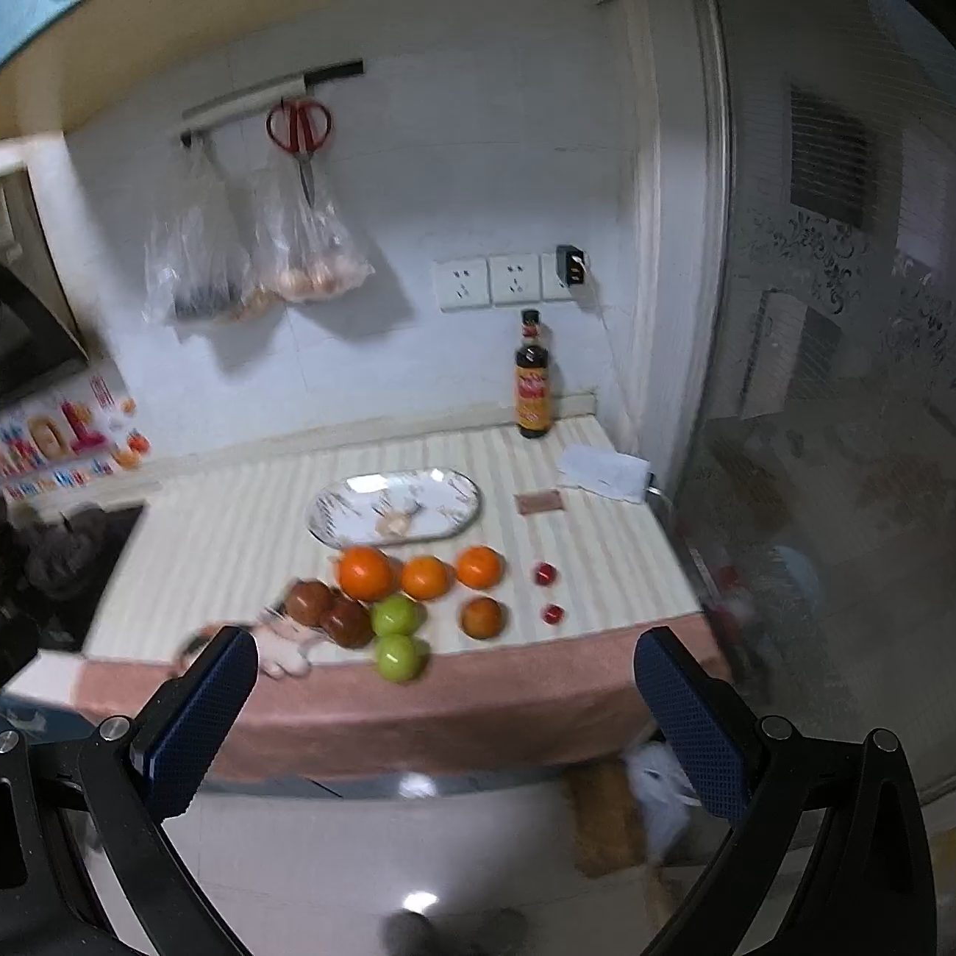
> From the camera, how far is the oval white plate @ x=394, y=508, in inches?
29.7 inches
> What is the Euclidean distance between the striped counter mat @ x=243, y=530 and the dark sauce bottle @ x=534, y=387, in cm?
58.2 centimeters
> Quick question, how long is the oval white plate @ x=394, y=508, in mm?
292 millimeters
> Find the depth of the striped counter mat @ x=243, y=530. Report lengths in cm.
77.2 centimeters
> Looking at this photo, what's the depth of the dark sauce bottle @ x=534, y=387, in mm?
780 millimeters
